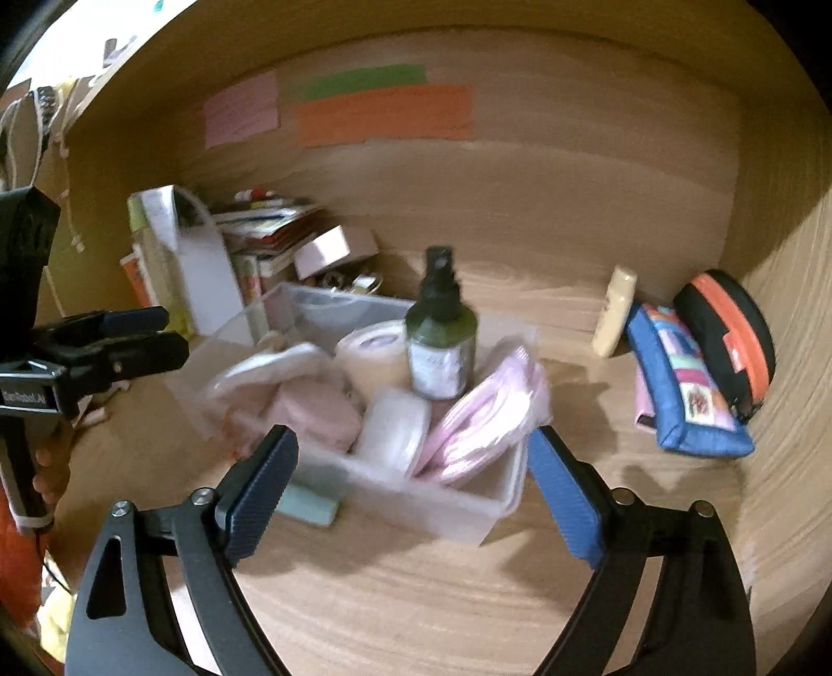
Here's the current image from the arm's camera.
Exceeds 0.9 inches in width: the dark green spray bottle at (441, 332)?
yep
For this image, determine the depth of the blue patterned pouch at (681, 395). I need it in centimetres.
Maybe 18.5 centimetres.
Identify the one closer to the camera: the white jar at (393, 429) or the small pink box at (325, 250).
That would be the white jar.
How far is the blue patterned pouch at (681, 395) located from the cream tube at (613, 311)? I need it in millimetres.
Approximately 124 millimetres.
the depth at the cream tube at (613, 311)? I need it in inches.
About 11.2 inches.
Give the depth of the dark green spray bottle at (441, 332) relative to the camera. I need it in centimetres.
Its depth is about 16.5 centimetres.
